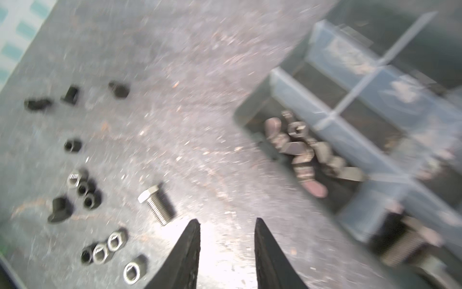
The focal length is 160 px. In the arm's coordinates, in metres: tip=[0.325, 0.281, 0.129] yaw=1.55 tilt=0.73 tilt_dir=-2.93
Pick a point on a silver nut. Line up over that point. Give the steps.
Silver nut: pixel (117, 238)
Spot straight below the gripper: (244, 202)
Error right in the picture ≈ -0.181 m
Error up in the picture ≈ -0.048 m
Picture right, in the arm's axes = (cos(yaw), sin(yaw)) = (cos(1.55), sin(1.55)) = (0.021, 1.000)
Picture up, in the arm's axes = (-sin(yaw), cos(yaw)) = (-1.000, 0.021)
Move = error right × picture right + error up × picture up = -0.181 × (0.021, 1.000) + (-0.048) × (-1.000, 0.021) = (0.044, -0.182) m
Target = tip + move = (0.325, 0.281) + (0.044, -0.182) = (0.369, 0.099) m
Distance to move = √(0.044² + (-0.182)²) = 0.187 m
Lined up to begin with (within 0.02 m)? 0.187 ≥ 0.02, so no
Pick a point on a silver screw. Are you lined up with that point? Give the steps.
Silver screw: pixel (150, 197)
Spot straight below the gripper: (244, 202)
Error right in the picture ≈ -0.123 m
Error up in the picture ≈ 0.006 m
Picture right, in the arm's axes = (cos(yaw), sin(yaw)) = (cos(1.55), sin(1.55)) = (0.021, 1.000)
Picture up, in the arm's axes = (-sin(yaw), cos(yaw)) = (-1.000, 0.021)
Move = error right × picture right + error up × picture up = -0.123 × (0.021, 1.000) + 0.006 × (-1.000, 0.021) = (-0.009, -0.123) m
Target = tip + move = (0.325, 0.281) + (-0.009, -0.123) = (0.316, 0.158) m
Distance to move = √((-0.009)² + (-0.123)²) = 0.123 m
Lined up (within 0.02 m)? 0.123 ≥ 0.02, so no
